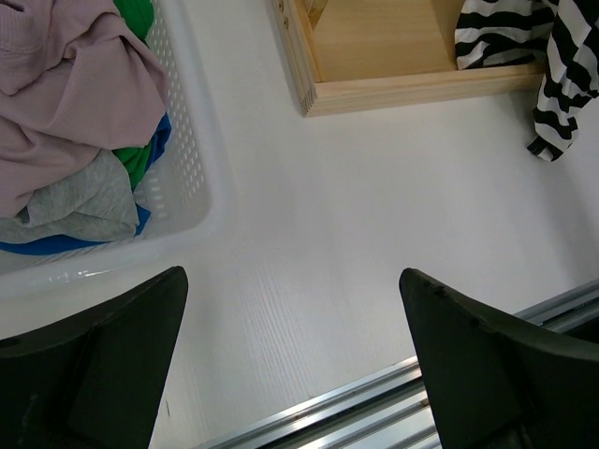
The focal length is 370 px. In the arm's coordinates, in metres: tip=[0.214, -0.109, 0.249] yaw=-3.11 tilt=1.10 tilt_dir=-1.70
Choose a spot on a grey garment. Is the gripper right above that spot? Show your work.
Grey garment: at (90, 205)
Going straight down, the gripper lands at: (230, 292)
Gap right in the picture ≈ -0.121 m
Gap up in the picture ≈ 0.064 m
Picture right, in the arm's axes = (cos(yaw), sin(yaw)) = (cos(-3.11), sin(-3.11)) = (-1.000, -0.032)
Picture up, in the arm's axes = (-sin(yaw), cos(yaw)) = (0.032, -1.000)
Move = gap right · picture right + gap up · picture up = -0.121 · (-1.000, -0.032) + 0.064 · (0.032, -1.000) = (0.123, -0.060) m
New position = tip + move = (0.214, -0.109) + (0.123, -0.060) = (0.337, -0.169) m
Distance to move = √(0.123² + (-0.060)²) = 0.137 m
Lined up (within 0.02 m)? 0.137 ≥ 0.02, so no
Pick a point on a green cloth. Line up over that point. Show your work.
Green cloth: at (138, 161)
Going straight down, the gripper lands at: (230, 292)
Gap right in the picture ≈ -0.092 m
Gap up in the picture ≈ 0.113 m
Picture right, in the arm's axes = (cos(yaw), sin(yaw)) = (cos(-3.11), sin(-3.11)) = (-1.000, -0.032)
Picture up, in the arm's axes = (-sin(yaw), cos(yaw)) = (0.032, -1.000)
Move = gap right · picture right + gap up · picture up = -0.092 · (-1.000, -0.032) + 0.113 · (0.032, -1.000) = (0.096, -0.110) m
New position = tip + move = (0.214, -0.109) + (0.096, -0.110) = (0.310, -0.219) m
Distance to move = √(0.096² + (-0.110)²) = 0.146 m
Lined up before moving (within 0.02 m)? 0.146 ≥ 0.02, so no
